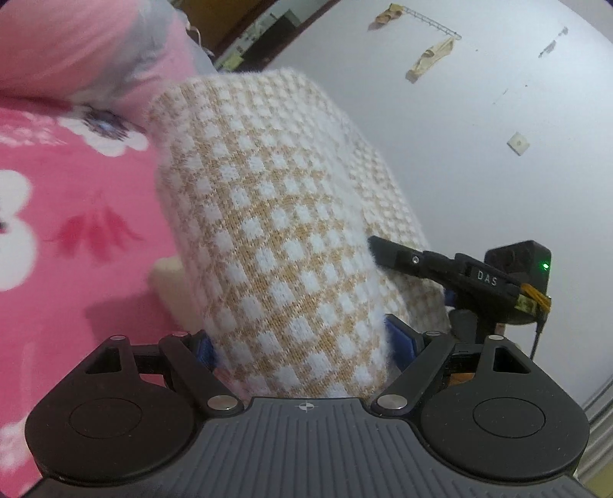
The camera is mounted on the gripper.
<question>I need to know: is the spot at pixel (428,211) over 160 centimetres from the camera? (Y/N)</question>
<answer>N</answer>
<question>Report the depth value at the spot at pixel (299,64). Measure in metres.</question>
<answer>1.413</answer>
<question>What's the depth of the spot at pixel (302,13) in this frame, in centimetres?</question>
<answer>178.7</answer>
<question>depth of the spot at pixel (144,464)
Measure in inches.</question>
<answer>1.5</answer>
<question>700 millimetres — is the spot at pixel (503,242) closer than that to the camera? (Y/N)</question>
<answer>N</answer>
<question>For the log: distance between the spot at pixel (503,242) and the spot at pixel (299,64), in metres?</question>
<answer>1.429</answer>
